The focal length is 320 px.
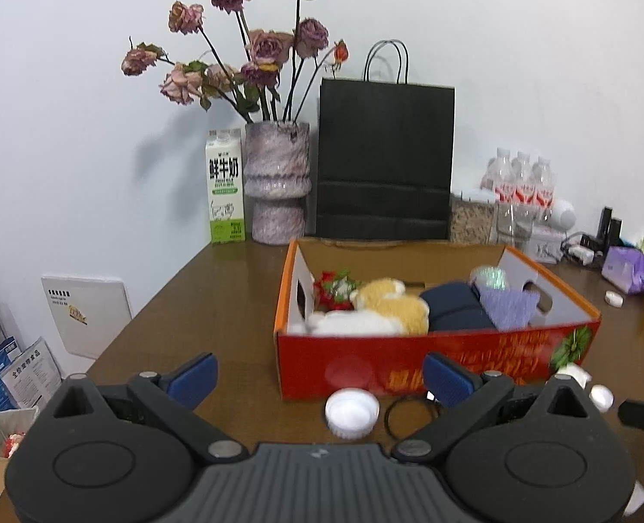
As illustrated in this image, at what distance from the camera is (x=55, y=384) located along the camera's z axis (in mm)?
969

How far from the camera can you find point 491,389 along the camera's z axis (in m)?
0.081

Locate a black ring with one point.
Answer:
[408,417]

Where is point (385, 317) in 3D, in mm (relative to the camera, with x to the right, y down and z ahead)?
(58, 51, 291)

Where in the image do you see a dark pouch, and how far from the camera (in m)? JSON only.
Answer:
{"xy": [457, 310], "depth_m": 0.320}

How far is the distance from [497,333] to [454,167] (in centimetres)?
54.6

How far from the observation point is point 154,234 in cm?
77.4

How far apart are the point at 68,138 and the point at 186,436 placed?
1.024 meters

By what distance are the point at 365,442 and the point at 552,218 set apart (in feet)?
2.388

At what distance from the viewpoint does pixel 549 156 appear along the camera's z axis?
2.089ft

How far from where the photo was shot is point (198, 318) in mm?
383

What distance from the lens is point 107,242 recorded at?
78.9cm

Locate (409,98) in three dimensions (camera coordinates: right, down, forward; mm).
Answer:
(163, -305, 532)

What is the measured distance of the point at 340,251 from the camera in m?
0.451

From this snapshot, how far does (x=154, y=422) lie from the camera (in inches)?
2.72

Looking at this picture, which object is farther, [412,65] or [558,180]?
[558,180]

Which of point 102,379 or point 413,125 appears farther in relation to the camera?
point 413,125

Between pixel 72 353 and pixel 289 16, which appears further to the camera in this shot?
pixel 72 353

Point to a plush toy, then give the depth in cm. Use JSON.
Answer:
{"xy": [379, 310], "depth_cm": 30.1}

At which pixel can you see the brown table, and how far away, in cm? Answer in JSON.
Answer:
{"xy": [220, 297], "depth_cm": 43.5}

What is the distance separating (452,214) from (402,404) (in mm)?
460
